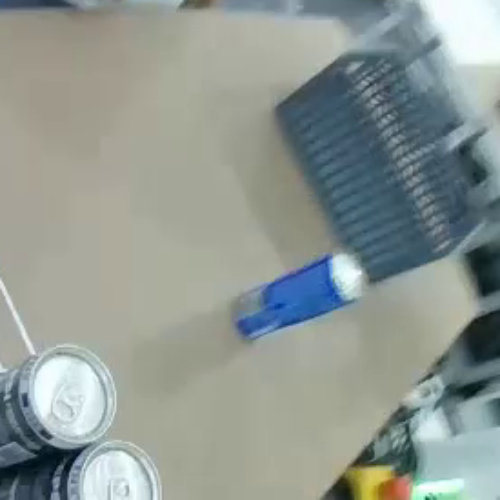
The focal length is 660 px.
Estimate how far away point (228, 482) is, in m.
0.608
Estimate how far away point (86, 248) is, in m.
0.569
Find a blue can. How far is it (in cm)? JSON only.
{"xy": [331, 282], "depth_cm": 60.8}
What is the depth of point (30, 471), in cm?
37.7
